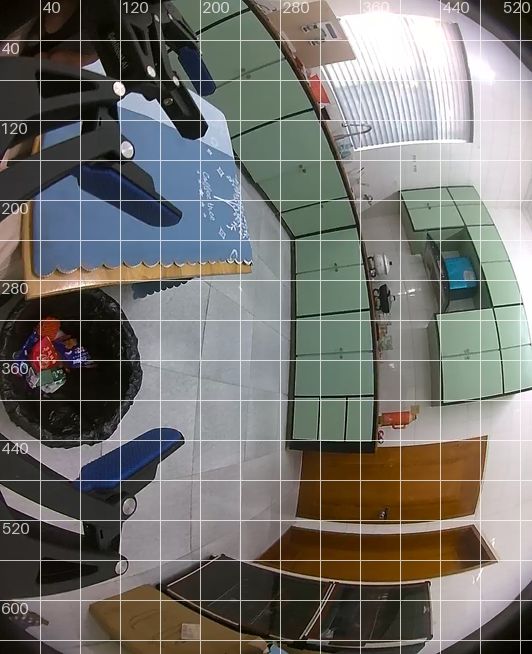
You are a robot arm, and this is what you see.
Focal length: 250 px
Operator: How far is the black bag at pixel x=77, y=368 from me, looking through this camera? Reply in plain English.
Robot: 0.56 metres or so.
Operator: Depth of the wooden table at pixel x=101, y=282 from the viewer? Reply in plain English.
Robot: Its depth is about 0.30 metres.
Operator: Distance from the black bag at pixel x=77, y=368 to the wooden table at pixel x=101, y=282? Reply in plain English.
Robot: I get 0.42 metres.
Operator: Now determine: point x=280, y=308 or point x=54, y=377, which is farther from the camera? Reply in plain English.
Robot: Point x=280, y=308, it's more distant.
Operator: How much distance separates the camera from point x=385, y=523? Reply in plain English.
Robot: Roughly 1.71 metres.
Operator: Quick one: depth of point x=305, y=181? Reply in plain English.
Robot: Approximately 1.84 metres.
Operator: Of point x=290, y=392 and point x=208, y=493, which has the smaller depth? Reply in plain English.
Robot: Point x=208, y=493 is closer.
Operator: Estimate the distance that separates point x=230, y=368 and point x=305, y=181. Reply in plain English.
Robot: That's roughly 1.64 metres.
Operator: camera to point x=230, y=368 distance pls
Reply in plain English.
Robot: The depth is 1.43 metres.
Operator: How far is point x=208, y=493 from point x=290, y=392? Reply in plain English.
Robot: 1.23 metres or so.
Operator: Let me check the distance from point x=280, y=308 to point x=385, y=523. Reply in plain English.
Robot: Just about 2.51 metres.
